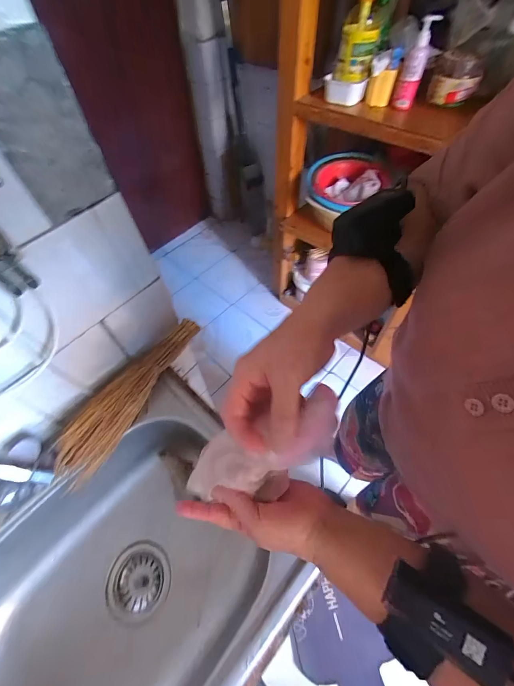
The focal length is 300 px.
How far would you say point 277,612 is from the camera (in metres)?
0.393

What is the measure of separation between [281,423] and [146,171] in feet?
5.838

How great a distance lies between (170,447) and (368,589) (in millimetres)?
433

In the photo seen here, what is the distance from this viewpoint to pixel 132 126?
4.434ft

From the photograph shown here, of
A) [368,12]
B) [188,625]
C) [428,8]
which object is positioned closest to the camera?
[188,625]

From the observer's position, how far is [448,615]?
215mm

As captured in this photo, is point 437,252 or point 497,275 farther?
point 437,252

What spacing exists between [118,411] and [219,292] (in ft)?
3.783

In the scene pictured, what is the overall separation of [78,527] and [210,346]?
863 mm

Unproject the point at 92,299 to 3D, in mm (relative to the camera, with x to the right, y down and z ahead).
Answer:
(-233, -63, 407)

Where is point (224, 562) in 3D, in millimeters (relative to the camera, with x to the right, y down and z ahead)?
(-60, 375, 541)

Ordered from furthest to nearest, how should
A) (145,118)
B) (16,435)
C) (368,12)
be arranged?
(145,118) > (368,12) > (16,435)

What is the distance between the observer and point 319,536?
0.946 feet

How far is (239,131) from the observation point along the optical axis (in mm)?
1382

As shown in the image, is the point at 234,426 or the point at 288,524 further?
the point at 288,524

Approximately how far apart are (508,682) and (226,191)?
1.736 meters

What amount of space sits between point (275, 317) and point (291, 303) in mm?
103

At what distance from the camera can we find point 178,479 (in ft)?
1.897

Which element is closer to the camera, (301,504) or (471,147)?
(471,147)

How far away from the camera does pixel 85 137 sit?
0.293 meters

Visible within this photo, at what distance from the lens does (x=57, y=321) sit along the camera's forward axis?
0.388 meters

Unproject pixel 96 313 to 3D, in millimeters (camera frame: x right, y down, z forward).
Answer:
(-238, -44, 424)

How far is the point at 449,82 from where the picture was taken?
2.393ft
